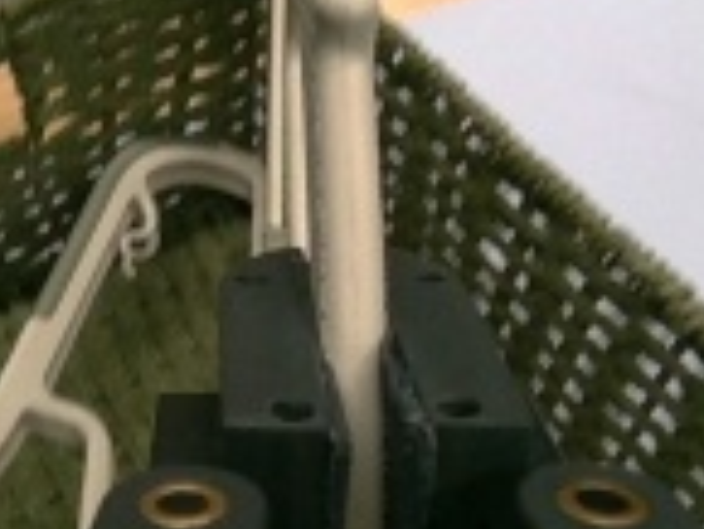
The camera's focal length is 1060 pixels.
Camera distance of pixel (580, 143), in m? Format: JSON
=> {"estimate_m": 0.454}
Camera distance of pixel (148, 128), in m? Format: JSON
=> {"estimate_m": 0.360}
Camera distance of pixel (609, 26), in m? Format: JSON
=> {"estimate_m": 0.510}
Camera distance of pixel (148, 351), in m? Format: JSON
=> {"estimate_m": 0.353}
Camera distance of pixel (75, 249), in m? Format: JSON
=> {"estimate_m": 0.304}
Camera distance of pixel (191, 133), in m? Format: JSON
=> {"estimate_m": 0.372}
